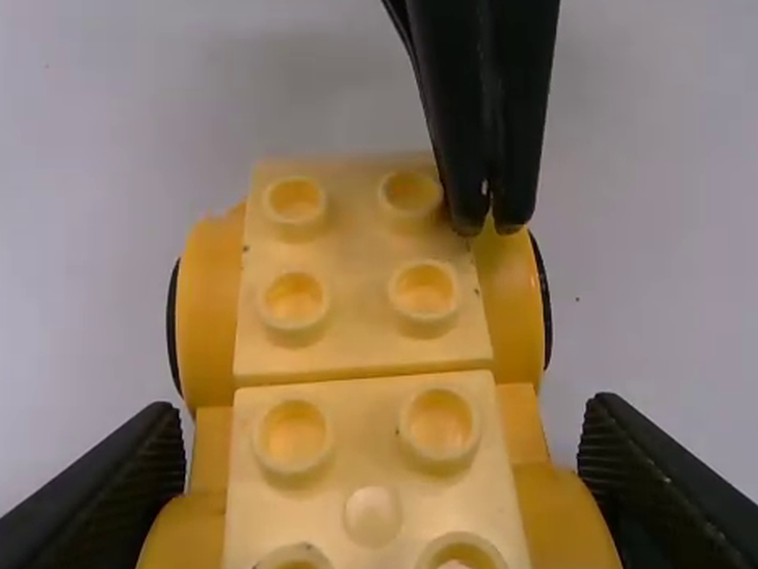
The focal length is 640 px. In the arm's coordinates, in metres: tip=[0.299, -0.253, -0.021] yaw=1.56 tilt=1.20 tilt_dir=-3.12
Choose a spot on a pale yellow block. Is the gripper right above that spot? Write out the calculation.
Pale yellow block: pixel (358, 475)
Going straight down, the gripper lands at: (384, 434)
Offset right in the image ≈ -0.001 m
Offset up in the image ≈ -0.013 m
Image right, in the arm's axes = (cos(yaw), sin(yaw)) = (cos(1.56), sin(1.56)) = (0.011, 1.000)
Image up, in the arm's axes = (-sin(yaw), cos(yaw)) = (-1.000, 0.011)
Move = offset right × image right + offset up × image up = -0.001 × (0.011, 1.000) + (-0.013) × (-1.000, 0.011) = (0.013, -0.001) m
Target = tip + move = (0.299, -0.253) + (0.013, -0.001) = (0.312, -0.254) m
Length of the move = √(0.013² + (-0.001)²) = 0.013 m
Lined up (within 0.02 m)? 0.013 < 0.02, so yes
